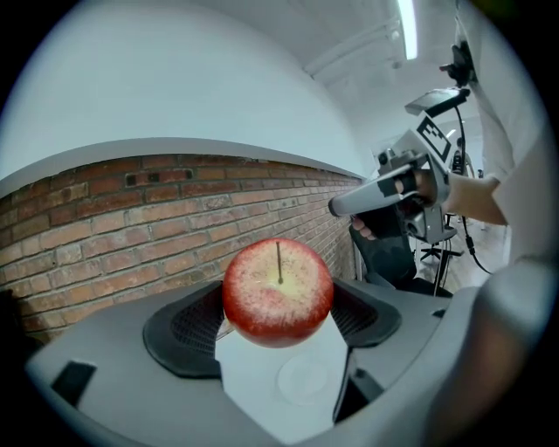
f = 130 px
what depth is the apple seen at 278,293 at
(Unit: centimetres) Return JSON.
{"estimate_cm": 6}

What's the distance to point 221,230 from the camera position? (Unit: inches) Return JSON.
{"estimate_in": 18}

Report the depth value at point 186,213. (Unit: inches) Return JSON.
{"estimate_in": 15}

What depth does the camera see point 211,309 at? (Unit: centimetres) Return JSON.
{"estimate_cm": 6}

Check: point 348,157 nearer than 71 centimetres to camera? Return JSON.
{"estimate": false}

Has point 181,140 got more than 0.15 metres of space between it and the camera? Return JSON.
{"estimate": true}

